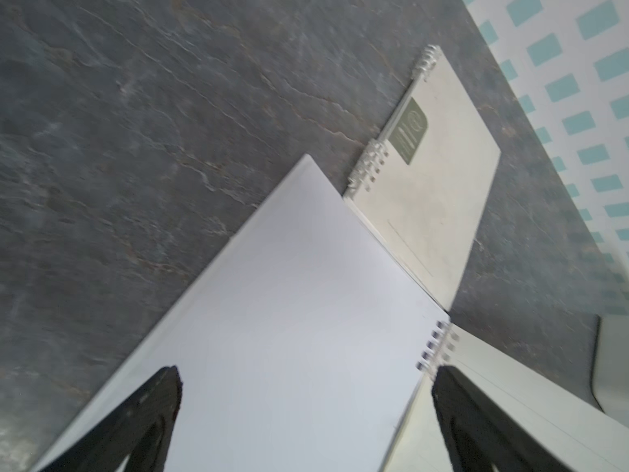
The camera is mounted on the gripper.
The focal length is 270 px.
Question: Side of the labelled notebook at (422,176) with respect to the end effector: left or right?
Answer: Right

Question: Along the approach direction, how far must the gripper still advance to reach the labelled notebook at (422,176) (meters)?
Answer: About 0.193 m

